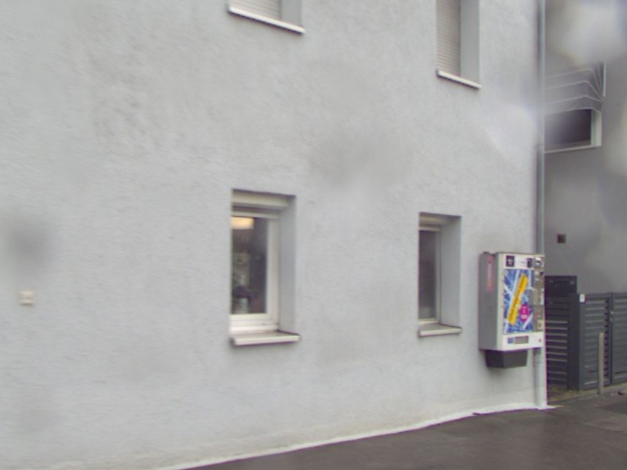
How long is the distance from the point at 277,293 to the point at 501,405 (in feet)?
11.4

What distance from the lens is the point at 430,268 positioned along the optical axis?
8570mm

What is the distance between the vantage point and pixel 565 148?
1408 cm

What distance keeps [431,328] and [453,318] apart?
0.91 ft

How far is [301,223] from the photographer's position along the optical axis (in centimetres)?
664

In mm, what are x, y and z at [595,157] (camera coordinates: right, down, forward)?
(4621, -1220, 13702)

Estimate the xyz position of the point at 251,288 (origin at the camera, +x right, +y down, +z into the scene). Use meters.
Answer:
(-0.56, 0.46, 6.71)

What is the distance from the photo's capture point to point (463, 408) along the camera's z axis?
8233mm

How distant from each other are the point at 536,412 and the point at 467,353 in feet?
3.88

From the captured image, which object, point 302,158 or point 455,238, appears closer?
point 302,158

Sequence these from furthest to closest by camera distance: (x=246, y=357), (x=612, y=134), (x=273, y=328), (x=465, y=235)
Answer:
(x=612, y=134) → (x=465, y=235) → (x=273, y=328) → (x=246, y=357)

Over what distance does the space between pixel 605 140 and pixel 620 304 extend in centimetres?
262

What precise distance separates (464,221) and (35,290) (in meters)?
5.06

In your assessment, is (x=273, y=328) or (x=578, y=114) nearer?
(x=273, y=328)

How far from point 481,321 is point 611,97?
259 inches

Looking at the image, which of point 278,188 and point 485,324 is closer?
point 278,188

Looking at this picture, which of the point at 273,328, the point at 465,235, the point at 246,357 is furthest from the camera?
the point at 465,235

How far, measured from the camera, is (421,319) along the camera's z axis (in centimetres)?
793

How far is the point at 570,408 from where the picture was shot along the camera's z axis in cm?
930

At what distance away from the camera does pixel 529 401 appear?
30.3ft

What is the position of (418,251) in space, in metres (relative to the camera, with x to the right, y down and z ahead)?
(1.08, 0.18, 8.32)

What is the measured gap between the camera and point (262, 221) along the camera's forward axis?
6.90m

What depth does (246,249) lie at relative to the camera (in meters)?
6.46
